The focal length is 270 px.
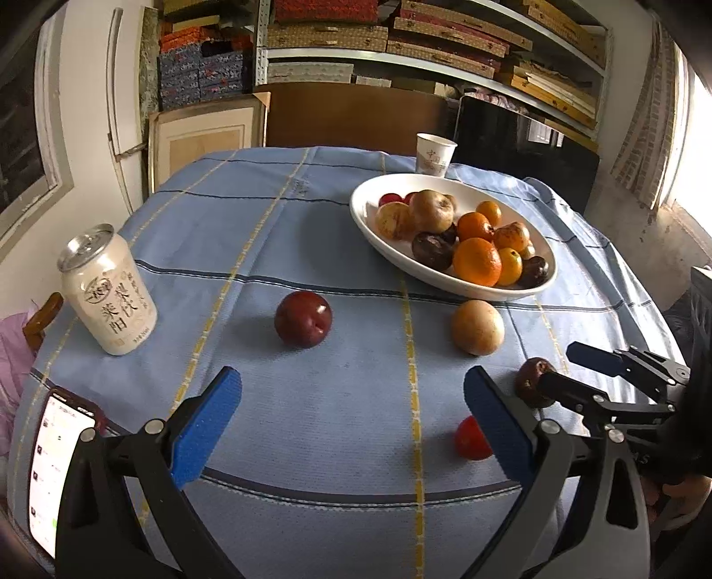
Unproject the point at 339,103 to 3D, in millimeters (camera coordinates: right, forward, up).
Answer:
(-57, 1022, 858)

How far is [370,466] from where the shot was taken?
0.14m

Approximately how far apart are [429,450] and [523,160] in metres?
1.44

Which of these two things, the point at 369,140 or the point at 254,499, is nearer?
the point at 254,499

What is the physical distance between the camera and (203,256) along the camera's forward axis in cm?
25.4

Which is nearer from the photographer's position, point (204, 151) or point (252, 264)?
point (252, 264)

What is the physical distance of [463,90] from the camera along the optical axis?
40.76 inches

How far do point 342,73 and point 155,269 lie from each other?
1.25 m

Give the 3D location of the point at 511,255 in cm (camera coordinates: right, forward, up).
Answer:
(15.3, 23.0, 3.6)

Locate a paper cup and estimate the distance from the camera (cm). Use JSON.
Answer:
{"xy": [434, 152], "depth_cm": 41.0}

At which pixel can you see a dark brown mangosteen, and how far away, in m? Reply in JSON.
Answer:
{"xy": [531, 383], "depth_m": 0.162}

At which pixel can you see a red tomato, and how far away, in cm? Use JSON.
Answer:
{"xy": [469, 439], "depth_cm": 13.1}

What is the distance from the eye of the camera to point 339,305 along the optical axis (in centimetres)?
22.6

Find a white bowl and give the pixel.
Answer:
[369,223]

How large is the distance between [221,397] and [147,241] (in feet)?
0.89

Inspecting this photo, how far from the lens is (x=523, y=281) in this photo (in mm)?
241

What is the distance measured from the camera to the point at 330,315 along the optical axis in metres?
0.19

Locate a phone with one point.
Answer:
(53, 472)

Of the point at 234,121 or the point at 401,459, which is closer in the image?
the point at 401,459

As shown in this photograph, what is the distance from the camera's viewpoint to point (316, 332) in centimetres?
18.0

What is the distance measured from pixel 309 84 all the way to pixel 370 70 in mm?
312

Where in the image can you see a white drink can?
(108, 290)

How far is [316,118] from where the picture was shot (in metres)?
1.06
